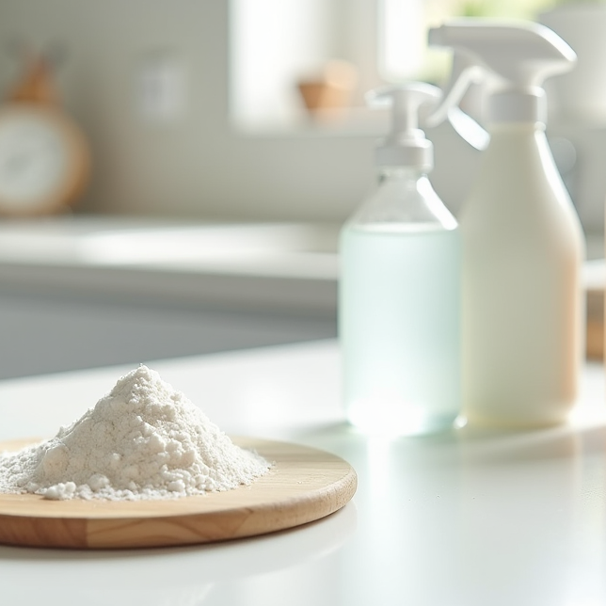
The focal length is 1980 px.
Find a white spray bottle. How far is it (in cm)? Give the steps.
Location: (518, 234)
Edges: (506, 23), (527, 425)
Apparent size = sqrt((527 - 506)^2 + (425 - 23)^2) = 403 px
Actual size ≈ 23.7 cm
Depth = focal length * actual size / apparent size = 1980 * 23.7 / 403 = 116.4 cm
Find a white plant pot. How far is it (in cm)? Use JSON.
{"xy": [600, 55], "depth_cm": 237.7}
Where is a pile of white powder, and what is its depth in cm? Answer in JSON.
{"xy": [128, 449], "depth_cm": 95.2}
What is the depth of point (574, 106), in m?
2.414
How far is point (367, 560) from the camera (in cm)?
89.4
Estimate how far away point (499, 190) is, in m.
1.173
